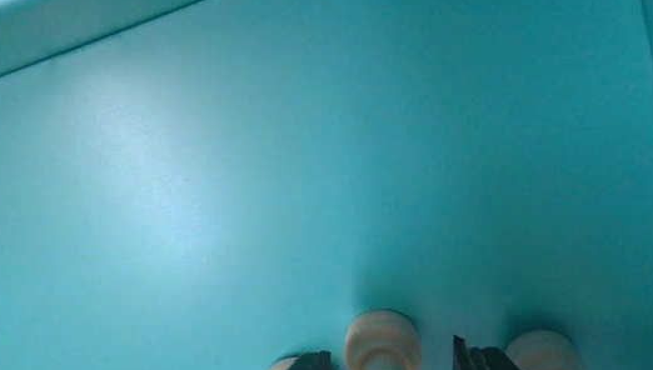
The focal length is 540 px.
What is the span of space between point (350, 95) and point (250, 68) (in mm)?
18

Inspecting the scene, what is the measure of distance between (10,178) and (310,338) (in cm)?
6.4

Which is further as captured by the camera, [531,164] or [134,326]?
[134,326]

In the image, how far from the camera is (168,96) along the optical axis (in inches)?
3.89

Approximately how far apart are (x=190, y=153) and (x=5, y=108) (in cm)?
3.3

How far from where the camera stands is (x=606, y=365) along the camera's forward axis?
10.6 centimetres

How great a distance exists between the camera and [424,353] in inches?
4.32

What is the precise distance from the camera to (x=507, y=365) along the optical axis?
0.265 ft

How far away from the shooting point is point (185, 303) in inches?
4.41

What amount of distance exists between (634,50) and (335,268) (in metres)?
0.07

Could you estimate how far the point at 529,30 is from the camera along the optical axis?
0.09 meters

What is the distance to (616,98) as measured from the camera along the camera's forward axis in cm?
8.9

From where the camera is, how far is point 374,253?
0.10 m

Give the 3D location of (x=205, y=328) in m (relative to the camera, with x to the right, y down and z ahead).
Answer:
(-0.024, 0.029, 0.113)

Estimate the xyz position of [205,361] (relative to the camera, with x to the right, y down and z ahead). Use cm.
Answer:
(-2.5, 3.7, 11.6)

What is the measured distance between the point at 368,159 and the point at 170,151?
0.04 metres

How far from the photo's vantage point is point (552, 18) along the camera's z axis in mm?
87

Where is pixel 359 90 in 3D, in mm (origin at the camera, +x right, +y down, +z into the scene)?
(6, -17, 95)

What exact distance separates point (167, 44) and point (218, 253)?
4.0 cm
